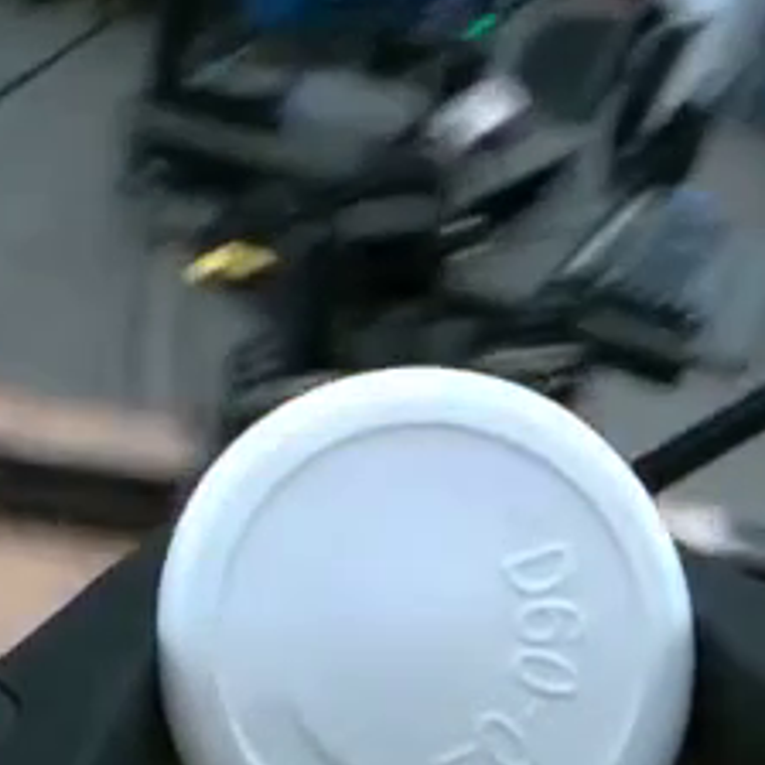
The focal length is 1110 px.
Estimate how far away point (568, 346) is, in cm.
57.0
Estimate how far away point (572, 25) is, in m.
2.369
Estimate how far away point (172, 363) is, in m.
3.025
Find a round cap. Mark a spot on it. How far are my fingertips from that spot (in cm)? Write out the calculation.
Where the fingertips would meet: at (387, 560), depth ≈ 11.0 cm
Round cap: at (421, 643), depth ≈ 8.0 cm
Forward = object depth - fingertip depth = 8.0 - 11.0 = -3.0 cm
Right of the fingertips ≈ 0.0 cm
Down from the fingertips ≈ 0.1 cm
Total distance = √(forward² + right² + down²) = √((-3.0)² + 0.0² + 0.1²) = 3.0 cm
